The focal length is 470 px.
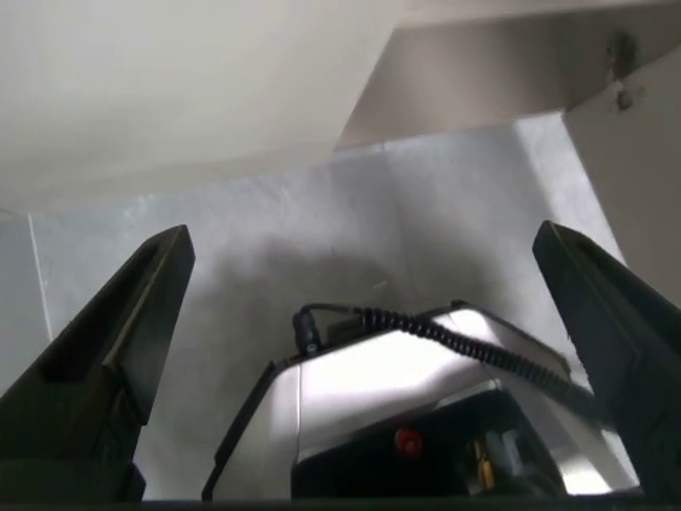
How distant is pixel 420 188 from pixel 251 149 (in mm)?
383

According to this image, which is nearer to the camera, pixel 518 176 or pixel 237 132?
pixel 237 132

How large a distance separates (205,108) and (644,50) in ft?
1.673

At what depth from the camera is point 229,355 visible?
70.1cm

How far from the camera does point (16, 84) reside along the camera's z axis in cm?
25.4

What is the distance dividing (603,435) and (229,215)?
574 millimetres

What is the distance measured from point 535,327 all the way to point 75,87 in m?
0.755

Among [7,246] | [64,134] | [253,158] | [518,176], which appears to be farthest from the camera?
[518,176]

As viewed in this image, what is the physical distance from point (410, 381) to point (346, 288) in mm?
256

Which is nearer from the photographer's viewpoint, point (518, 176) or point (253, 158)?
point (253, 158)

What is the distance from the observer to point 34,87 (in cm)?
25.8

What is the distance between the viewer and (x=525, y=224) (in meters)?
0.810

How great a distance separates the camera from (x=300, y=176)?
0.732 m

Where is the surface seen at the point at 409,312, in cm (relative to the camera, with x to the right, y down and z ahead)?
(11.2, 9.4, 76.0)

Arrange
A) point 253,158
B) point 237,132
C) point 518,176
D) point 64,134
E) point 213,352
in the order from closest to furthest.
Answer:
point 64,134 → point 237,132 → point 253,158 → point 213,352 → point 518,176

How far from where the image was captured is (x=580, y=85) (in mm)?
631

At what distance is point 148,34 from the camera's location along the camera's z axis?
23.4cm

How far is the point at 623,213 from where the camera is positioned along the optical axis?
2.179ft

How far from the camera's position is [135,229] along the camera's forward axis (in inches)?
26.74

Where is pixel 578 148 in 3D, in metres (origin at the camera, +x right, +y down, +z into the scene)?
(0.354, -0.159, 0.696)

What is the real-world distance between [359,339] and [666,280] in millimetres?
451

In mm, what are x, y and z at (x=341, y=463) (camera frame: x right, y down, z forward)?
(1, 221, 488)

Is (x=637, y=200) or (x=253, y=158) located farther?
(x=637, y=200)
